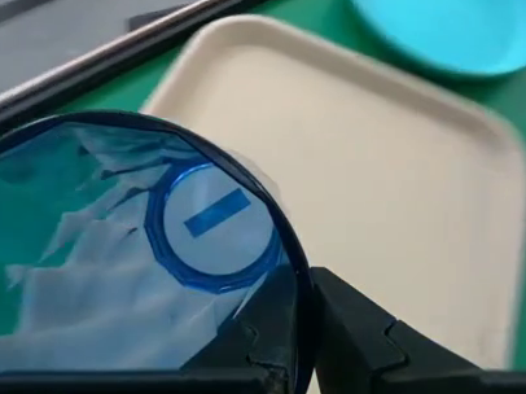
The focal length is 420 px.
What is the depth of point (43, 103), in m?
0.37
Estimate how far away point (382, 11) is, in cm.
50.6
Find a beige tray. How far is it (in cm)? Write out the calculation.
Position in the image: (398, 166)
Edges: (182, 53), (522, 262)
Span in the image = √((522 − 182)² + (262 − 53)²) = 399 px
Real span ≈ 36.8 cm
Distance from the camera = focal length × real span ÷ span in the image = 420 × 36.8 ÷ 399 = 38.7 cm
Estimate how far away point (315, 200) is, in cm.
38.0
